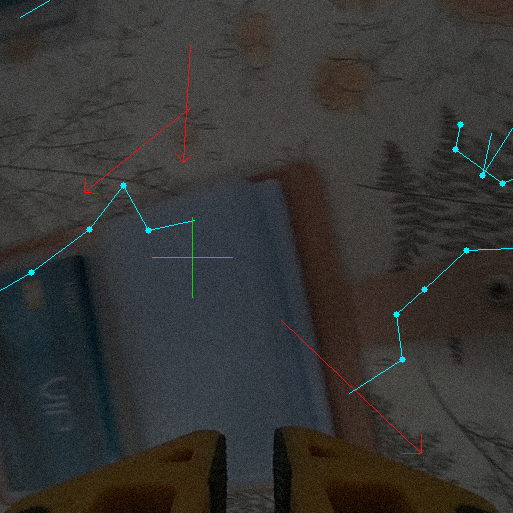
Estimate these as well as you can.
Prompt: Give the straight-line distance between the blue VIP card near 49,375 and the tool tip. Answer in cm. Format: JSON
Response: {"value_cm": 12.4}

